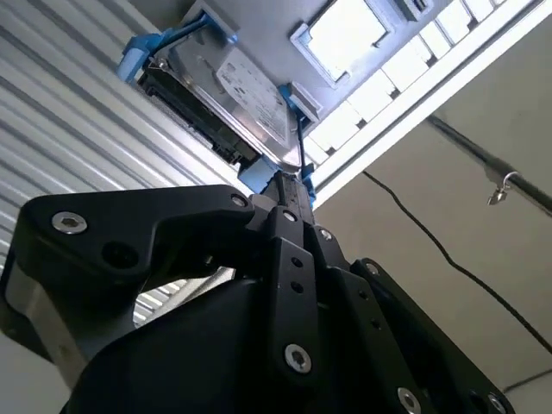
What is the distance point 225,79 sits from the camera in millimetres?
197

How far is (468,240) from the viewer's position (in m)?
1.367

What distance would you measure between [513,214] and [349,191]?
2.121 feet

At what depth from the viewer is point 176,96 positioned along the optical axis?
0.161 metres

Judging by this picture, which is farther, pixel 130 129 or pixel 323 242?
pixel 130 129

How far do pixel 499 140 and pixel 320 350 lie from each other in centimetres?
134.2

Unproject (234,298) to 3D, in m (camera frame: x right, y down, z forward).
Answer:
(-0.010, 0.023, 0.084)

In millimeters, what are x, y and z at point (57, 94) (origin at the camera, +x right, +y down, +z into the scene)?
(-199, -102, 310)

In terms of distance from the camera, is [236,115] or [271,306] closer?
[271,306]

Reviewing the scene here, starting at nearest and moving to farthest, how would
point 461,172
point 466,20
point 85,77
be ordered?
point 466,20, point 85,77, point 461,172

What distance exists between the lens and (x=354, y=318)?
85 mm

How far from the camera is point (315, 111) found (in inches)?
11.91

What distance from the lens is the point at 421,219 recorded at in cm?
131.5

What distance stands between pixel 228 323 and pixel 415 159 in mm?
1226

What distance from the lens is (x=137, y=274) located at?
0.231 feet

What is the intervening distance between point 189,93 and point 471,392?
6.03 inches

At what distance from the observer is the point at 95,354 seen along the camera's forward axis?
0.063m

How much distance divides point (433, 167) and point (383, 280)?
121.4 centimetres

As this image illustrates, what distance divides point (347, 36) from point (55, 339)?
0.903ft

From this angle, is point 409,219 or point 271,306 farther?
point 409,219

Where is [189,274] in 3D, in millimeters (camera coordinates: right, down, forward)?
(-25, 21, 102)

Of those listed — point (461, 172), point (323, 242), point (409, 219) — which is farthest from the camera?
point (409, 219)

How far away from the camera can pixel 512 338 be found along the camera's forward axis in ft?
5.812
